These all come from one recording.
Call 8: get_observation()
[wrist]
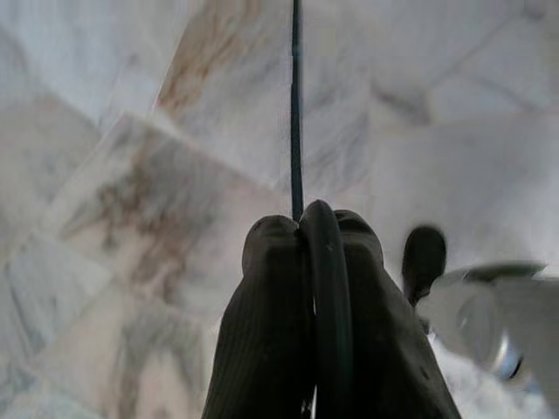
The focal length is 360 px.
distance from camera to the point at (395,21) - 0.618 metres
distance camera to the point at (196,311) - 0.705 metres
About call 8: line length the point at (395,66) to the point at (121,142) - 0.540 metres
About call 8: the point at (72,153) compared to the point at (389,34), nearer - the point at (389,34)
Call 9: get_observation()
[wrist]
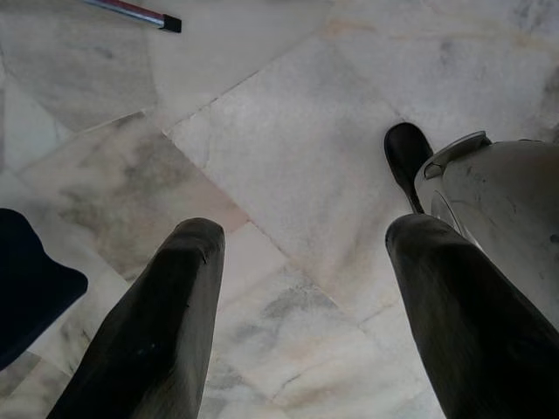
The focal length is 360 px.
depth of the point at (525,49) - 0.546 metres
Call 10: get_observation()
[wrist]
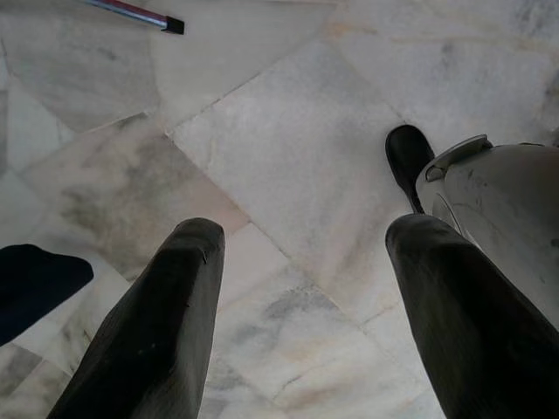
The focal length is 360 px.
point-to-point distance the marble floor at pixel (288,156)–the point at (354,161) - 0.116 metres
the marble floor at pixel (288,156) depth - 0.640 metres
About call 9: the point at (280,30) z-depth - 0.587 metres
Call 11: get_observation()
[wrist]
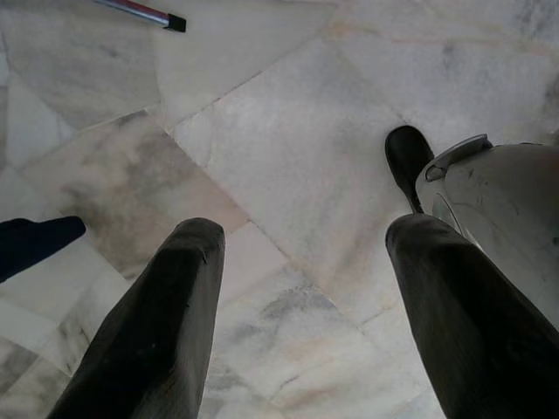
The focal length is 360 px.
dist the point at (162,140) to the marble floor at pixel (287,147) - 0.242 metres
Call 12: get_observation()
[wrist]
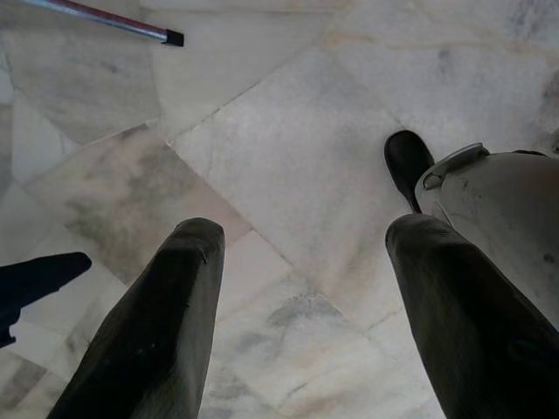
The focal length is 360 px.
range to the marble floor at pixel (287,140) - 0.638 metres
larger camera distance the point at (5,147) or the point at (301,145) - the point at (5,147)
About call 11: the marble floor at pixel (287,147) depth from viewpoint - 0.639 metres
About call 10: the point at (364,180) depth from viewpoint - 0.628 metres
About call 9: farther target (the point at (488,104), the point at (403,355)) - the point at (403,355)
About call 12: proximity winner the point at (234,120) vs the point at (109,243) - the point at (234,120)
